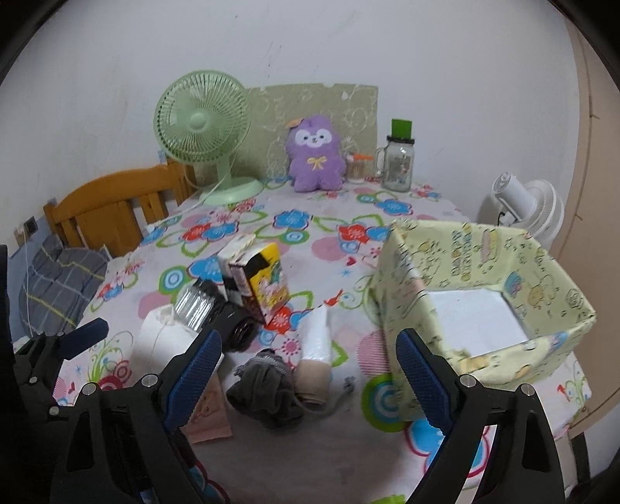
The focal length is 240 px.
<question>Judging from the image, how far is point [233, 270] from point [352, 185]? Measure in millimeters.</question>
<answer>475 mm</answer>
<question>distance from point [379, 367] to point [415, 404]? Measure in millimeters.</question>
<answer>69 mm</answer>
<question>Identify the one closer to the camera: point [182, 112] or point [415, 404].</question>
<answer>point [415, 404]</answer>
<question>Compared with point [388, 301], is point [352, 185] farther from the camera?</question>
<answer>yes</answer>
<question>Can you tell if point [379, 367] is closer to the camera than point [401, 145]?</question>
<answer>yes</answer>
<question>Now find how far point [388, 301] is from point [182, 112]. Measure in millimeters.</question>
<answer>500 mm</answer>
